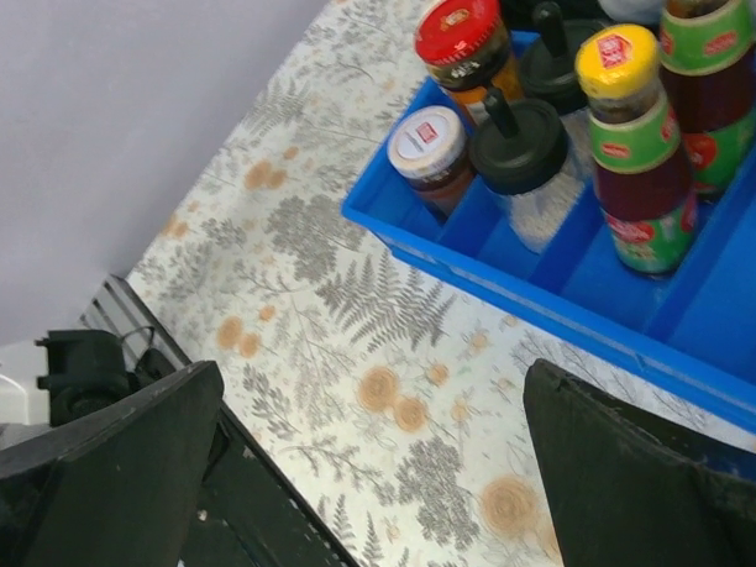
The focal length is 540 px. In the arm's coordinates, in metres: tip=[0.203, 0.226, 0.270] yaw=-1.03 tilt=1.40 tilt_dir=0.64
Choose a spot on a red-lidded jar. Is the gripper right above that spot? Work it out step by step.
Red-lidded jar: at (461, 41)
Where the gripper would land: (587, 494)
Error right in the image ≈ 0.002 m
Error up in the image ≈ 0.283 m
Image right, in the arm's axes = (cos(yaw), sin(yaw)) = (cos(-1.03), sin(-1.03)) = (0.515, -0.857)
Image up, in the arm's axes = (-sin(yaw), cos(yaw)) = (0.857, 0.515)
Move = error right × image right + error up × image up = 0.002 × (0.515, -0.857) + 0.283 × (0.857, 0.515) = (0.244, 0.144) m
Target = tip + move = (0.203, 0.226) + (0.244, 0.144) = (0.447, 0.370) m
Length of the move = √(0.244² + 0.144²) = 0.283 m
Lined up (within 0.02 m)? 0.283 ≥ 0.02, so no
